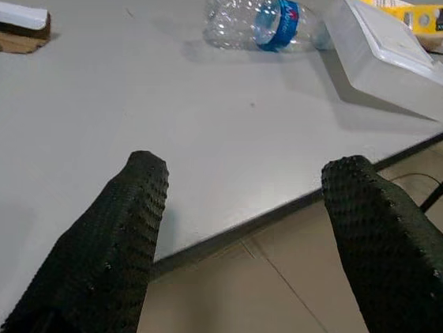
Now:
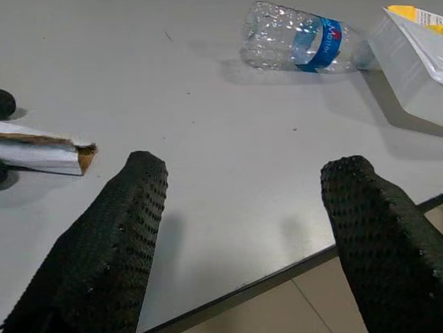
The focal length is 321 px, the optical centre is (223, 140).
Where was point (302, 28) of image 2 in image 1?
[261, 8]
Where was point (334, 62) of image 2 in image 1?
[292, 41]
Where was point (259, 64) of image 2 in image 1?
[221, 44]
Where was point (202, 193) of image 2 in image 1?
hidden
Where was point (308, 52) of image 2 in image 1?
[268, 32]
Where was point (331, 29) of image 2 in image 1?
[288, 10]
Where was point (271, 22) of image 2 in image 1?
[230, 2]
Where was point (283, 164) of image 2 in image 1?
[240, 137]
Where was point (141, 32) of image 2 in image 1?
[104, 12]
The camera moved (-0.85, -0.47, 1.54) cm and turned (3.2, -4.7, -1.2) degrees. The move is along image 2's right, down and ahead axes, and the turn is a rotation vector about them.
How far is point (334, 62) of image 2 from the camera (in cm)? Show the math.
Match in image 1: (292, 41)
Lens distortion: small
Without the rotation = (292, 41) rotated by (-3.2, 4.7, 1.2) degrees = (321, 60)
Shift in x = 321 - 334 = -13 px
Pixels from centre = 321 - 223 = 98 px
Depth = (focal length * move right - pixels from centre * move ahead) / shift = (321 * (-0.85) - 98 * 1.54) / (-13) = (-272.85 - 150.92) / (-13) = -423.77 / (-13) = 32.6 cm
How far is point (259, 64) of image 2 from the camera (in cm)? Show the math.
Match in image 1: (221, 44)
Lens distortion: small
Without the rotation = (221, 44) rotated by (-3.2, 4.7, 1.2) degrees = (249, 63)
Shift in x = 249 - 259 = -10 px
Pixels from centre = 249 - 223 = 26 px
Depth = (focal length * move right - pixels from centre * move ahead) / shift = (321 * (-0.85) - 26 * 1.54) / (-10) = (-272.85 - 40.04) / (-10) = -312.89 / (-10) = 31.3 cm
